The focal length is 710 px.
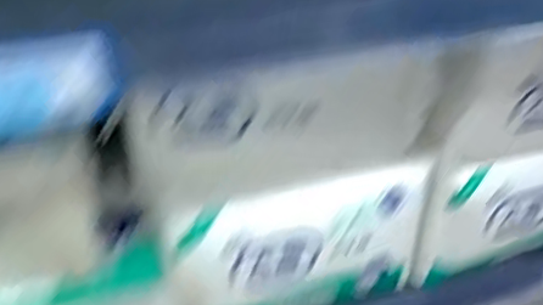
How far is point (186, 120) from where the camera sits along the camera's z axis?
0.563 meters

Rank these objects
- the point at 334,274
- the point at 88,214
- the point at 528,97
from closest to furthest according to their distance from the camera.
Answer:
the point at 88,214 → the point at 528,97 → the point at 334,274

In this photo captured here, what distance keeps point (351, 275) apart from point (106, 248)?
0.706 ft

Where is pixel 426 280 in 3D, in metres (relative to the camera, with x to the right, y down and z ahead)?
(0.156, 0.128, 0.705)

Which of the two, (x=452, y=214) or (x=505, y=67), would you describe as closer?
(x=505, y=67)

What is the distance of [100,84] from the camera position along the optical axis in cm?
39.3

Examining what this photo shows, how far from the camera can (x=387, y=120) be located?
0.623 m

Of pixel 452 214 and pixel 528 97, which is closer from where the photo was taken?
pixel 528 97

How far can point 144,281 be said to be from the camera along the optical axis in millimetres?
573

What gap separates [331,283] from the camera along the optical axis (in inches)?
25.00

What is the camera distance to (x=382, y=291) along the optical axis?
0.685 m

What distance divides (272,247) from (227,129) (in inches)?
4.19

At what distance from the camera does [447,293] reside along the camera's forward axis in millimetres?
724

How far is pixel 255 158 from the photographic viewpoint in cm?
59.3

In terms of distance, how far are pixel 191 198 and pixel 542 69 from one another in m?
0.295

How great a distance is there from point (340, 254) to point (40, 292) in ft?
0.795

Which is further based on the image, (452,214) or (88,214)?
(452,214)

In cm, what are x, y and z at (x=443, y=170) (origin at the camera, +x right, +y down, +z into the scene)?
(15.3, 1.6, 62.5)

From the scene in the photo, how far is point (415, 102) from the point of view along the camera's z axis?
1.986ft

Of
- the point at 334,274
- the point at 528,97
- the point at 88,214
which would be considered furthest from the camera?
the point at 334,274

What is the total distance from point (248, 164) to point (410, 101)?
0.485 ft

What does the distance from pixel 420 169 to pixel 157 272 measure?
239 mm

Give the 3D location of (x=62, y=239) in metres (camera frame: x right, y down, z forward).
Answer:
(-0.147, 0.062, 0.514)
